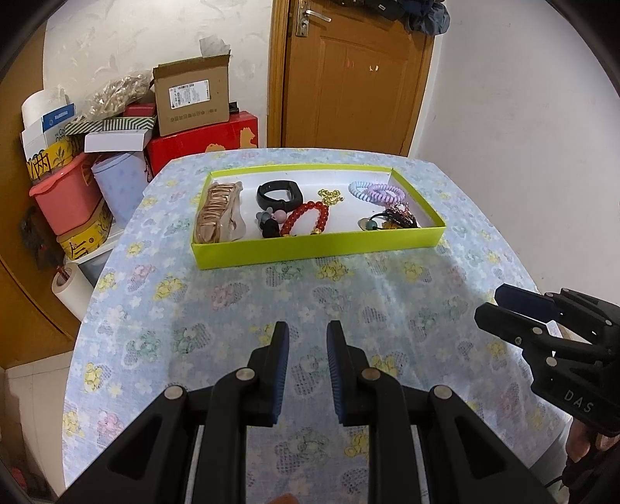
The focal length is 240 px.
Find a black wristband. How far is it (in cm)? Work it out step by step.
Pixel: (263, 200)
Edges: (256, 196), (302, 196)
Size in pixels = 302 - 256 = 46 px
Physical size ≈ 5.6 cm
Depth = focal length * physical size / size in pixels = 240 * 5.6 / 46 = 29.2 cm
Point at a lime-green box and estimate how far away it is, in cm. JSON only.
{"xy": [240, 252], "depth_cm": 21.0}
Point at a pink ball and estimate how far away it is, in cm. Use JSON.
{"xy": [281, 216], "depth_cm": 26.0}
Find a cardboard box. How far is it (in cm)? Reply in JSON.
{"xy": [190, 88], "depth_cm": 52.1}
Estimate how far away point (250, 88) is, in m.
0.732
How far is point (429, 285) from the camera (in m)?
0.226
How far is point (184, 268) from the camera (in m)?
0.217
